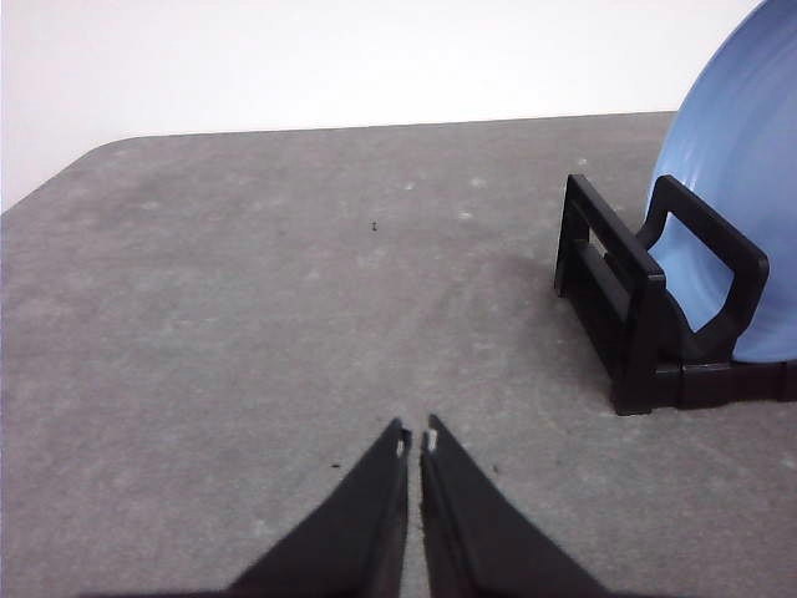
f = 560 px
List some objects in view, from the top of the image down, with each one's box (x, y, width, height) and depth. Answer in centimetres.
- blue plate: [651, 0, 146, 363], 34.4 cm
- black dish rack: [554, 174, 243, 241], 26.2 cm

